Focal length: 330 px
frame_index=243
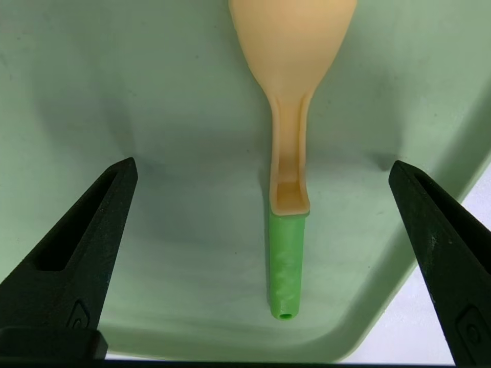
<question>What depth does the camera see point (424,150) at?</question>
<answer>roughly 12.9 cm</answer>
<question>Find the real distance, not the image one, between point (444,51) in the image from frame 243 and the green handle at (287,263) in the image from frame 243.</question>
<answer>roughly 9.7 cm</answer>
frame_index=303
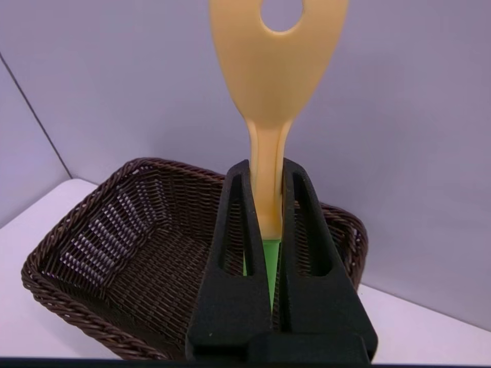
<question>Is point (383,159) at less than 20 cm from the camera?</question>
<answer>no</answer>
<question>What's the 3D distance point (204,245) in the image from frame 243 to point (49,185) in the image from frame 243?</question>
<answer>roughly 6.9 cm</answer>
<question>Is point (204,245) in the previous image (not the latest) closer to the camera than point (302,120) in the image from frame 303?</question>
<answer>yes</answer>
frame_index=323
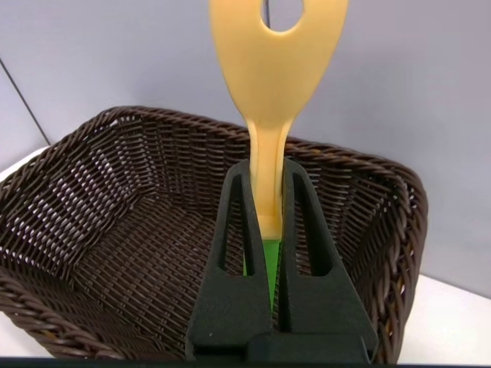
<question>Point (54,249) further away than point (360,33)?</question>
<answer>yes</answer>
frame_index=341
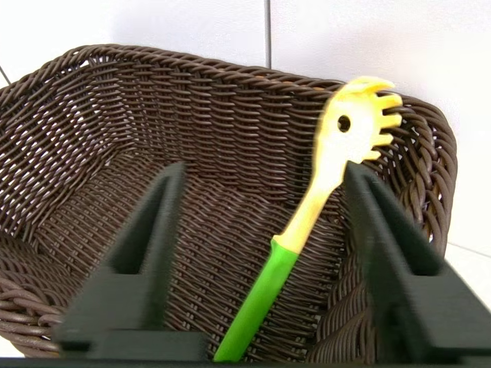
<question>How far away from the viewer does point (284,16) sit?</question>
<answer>roughly 20.1 cm</answer>
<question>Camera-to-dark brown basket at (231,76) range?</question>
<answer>roughly 22.7 cm</answer>
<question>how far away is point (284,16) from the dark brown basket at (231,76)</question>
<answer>roughly 5.0 cm</answer>
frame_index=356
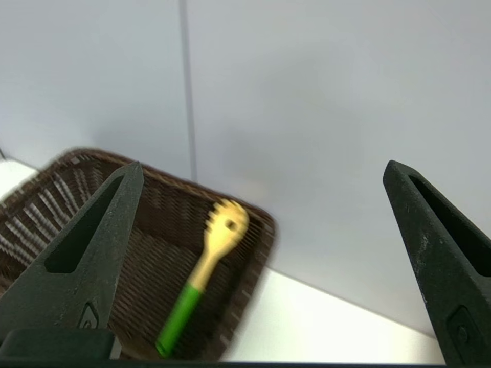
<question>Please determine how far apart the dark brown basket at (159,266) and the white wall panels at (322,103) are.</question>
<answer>roughly 28.8 cm</answer>
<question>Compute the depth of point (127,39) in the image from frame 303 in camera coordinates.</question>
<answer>roughly 32.2 cm</answer>
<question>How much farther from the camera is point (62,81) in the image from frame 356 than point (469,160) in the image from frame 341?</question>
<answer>18.7 cm</answer>
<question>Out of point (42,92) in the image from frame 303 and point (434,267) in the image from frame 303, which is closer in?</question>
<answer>point (434,267) in the image from frame 303</answer>
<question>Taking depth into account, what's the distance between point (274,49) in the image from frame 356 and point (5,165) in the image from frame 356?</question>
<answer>roughly 53.8 cm</answer>
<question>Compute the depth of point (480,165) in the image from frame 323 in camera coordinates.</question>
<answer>roughly 20.2 cm</answer>
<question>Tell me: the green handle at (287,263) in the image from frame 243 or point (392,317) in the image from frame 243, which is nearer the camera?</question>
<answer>the green handle at (287,263) in the image from frame 243</answer>
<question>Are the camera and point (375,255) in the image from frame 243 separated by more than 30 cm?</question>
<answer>no</answer>
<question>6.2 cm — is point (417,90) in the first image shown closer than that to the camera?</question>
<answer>no</answer>
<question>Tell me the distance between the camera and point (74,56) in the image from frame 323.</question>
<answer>roughly 34.7 cm</answer>
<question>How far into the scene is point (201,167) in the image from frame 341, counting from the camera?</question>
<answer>roughly 29.5 cm</answer>
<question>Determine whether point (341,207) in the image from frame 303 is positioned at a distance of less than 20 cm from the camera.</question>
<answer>no</answer>
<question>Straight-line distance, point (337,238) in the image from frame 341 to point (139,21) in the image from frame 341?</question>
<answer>roughly 22.8 cm</answer>
